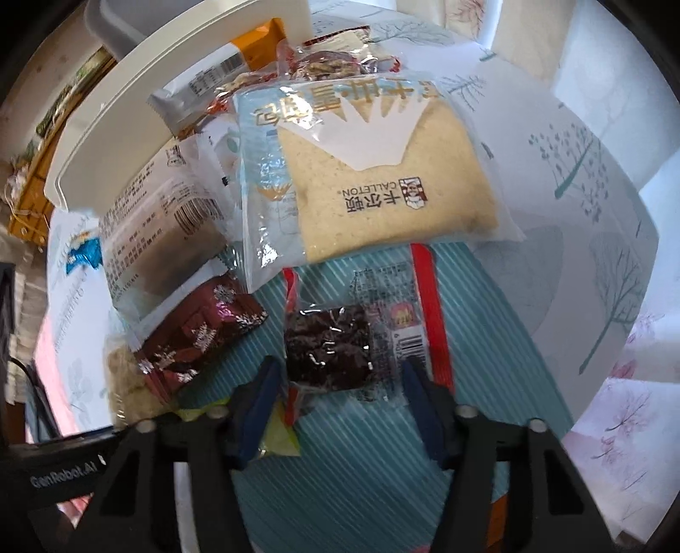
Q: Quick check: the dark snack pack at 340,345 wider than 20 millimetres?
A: yes
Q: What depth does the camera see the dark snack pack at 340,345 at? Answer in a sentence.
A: It's roughly 128 millimetres from the lens.
